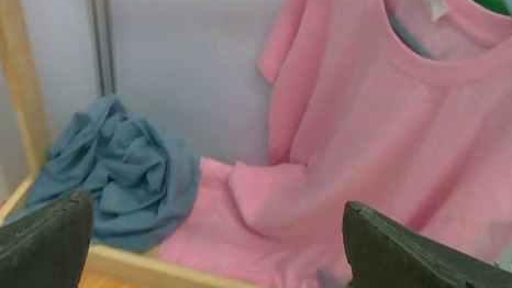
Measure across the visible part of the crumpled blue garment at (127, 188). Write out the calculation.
Real size ≈ 23.8 cm
Edge pixels: (50, 149), (184, 218)
Size in the image = sqrt((184 - 50)^2 + (218 - 149)^2) = 151 px
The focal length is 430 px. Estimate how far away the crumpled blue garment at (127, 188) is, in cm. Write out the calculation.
Distance = focal length * real size / size in the image = 430 * 23.8 / 151 = 67.8 cm
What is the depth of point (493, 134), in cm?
32.2
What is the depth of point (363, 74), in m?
0.472
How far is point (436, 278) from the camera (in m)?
0.084
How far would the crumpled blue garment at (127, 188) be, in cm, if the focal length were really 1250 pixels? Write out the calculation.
Distance = focal length * real size / size in the image = 1250 * 23.8 / 151 = 197.0 cm
